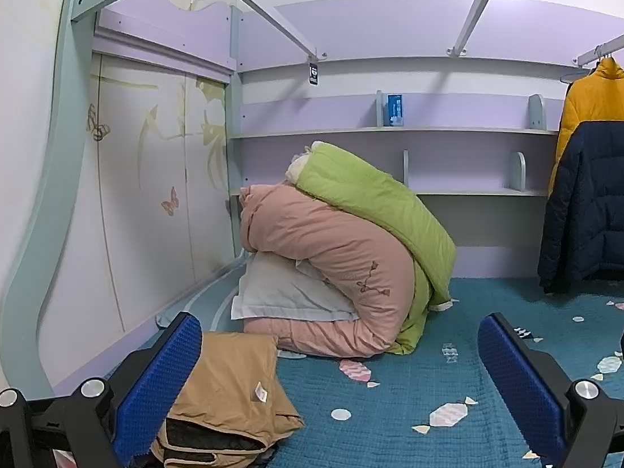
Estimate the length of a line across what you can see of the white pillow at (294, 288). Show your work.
Actual size ~ 16.3 cm
Endpoints: (294, 320), (295, 262)
Apparent size = sqrt((295 - 294)**2 + (320 - 262)**2) = 58 px
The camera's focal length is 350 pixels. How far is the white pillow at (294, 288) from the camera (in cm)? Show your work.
Depth = focal length * actual size / apparent size = 350 * 16.3 / 58 = 98.4 cm
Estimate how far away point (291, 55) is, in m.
1.369
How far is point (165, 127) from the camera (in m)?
1.022
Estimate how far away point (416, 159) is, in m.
1.339
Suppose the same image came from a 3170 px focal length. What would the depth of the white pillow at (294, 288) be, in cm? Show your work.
Depth = focal length * actual size / apparent size = 3170 * 16.3 / 58 = 890.9 cm
